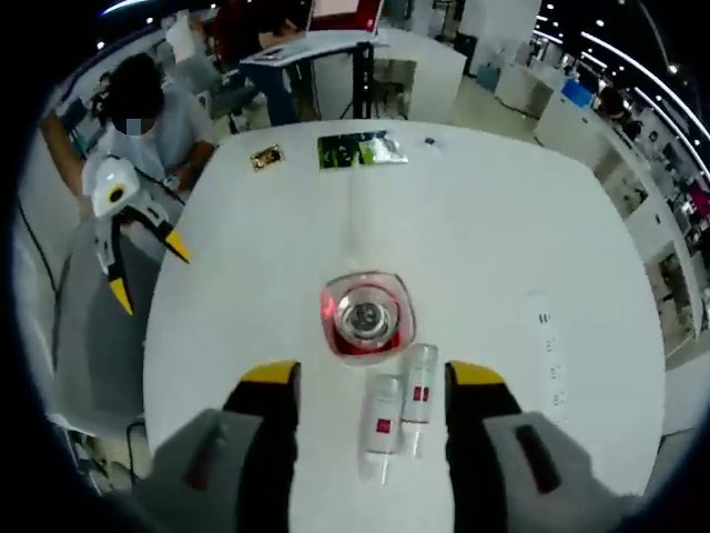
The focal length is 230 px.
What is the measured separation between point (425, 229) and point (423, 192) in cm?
7.6

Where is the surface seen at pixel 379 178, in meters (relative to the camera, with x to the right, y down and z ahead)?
(0.016, -0.138, 0.375)

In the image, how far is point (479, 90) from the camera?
2794 millimetres

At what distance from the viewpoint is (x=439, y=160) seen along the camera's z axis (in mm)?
411

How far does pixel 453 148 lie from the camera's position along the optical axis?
1.439 ft

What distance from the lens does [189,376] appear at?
20.5 cm

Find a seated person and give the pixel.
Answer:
(144,106)

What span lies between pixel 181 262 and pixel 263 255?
0.159 metres

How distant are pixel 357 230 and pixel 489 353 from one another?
9.43 inches

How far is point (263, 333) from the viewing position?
24.6 centimetres

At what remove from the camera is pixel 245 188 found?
36.0 cm

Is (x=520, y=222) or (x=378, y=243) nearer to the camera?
(x=378, y=243)

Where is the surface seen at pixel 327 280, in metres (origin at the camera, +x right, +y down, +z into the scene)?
(-0.053, 0.025, 0.283)

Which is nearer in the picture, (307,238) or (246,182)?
(307,238)

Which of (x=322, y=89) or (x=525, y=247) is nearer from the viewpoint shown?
(x=525, y=247)

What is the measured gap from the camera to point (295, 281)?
28.0cm

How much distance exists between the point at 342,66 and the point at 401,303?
1.831 metres

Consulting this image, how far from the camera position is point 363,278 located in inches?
11.25
